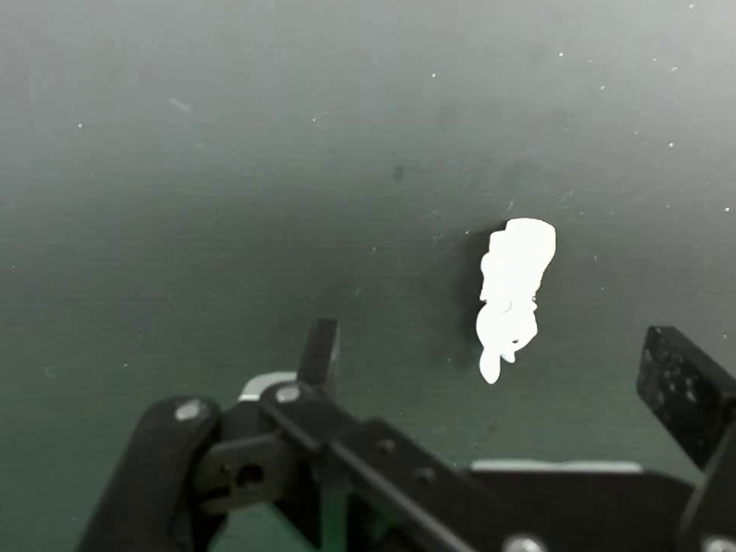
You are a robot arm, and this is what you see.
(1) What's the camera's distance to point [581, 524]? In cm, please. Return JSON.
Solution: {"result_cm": 8.3}
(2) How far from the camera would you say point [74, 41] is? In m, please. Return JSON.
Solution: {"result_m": 0.276}
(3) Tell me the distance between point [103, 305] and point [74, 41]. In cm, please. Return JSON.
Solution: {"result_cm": 14.4}
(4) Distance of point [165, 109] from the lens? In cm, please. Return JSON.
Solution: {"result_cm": 28.9}
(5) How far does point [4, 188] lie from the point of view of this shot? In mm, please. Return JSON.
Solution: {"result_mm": 306}
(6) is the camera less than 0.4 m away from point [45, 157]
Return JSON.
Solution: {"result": true}
